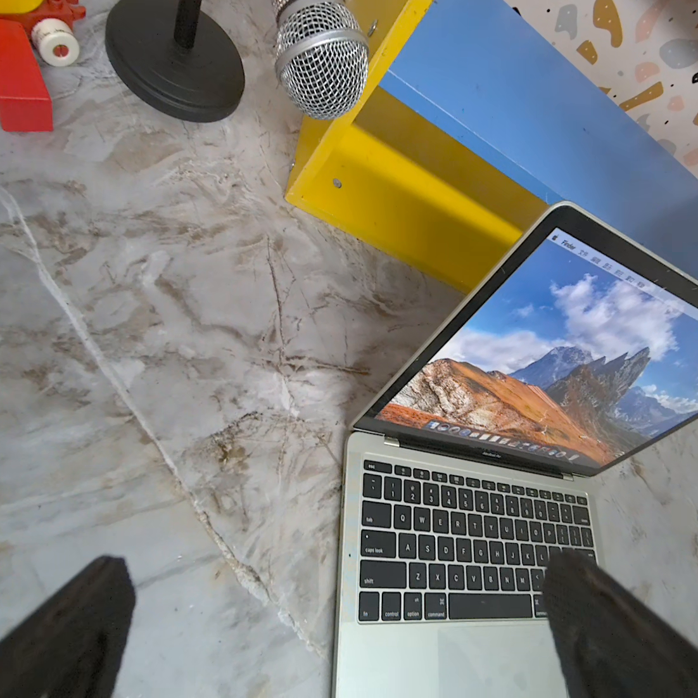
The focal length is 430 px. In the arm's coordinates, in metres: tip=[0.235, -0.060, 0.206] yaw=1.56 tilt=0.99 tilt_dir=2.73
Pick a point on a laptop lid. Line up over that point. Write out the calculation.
Laptop lid: at (583, 346)
Spot straight below the gripper: (170, 551)
Error right in the picture ≈ 0.221 m
Error up in the picture ≈ 0.113 m
Picture right, in the arm's axes = (cos(yaw), sin(yaw)) = (cos(1.56), sin(1.56)) = (0.011, 1.000)
Picture up, in the arm's axes = (-sin(yaw), cos(yaw)) = (-1.000, 0.011)
Move = error right · picture right + error up · picture up = 0.221 · (0.011, 1.000) + 0.113 · (-1.000, 0.011) = (-0.111, 0.222) m
Goal = tip + move = (0.235, -0.060) + (-0.111, 0.222) = (0.124, 0.162) m
Distance to move = √((-0.111)² + 0.222²) = 0.248 m
Lined up before moving (within 0.02 m)? 0.248 ≥ 0.02, so no
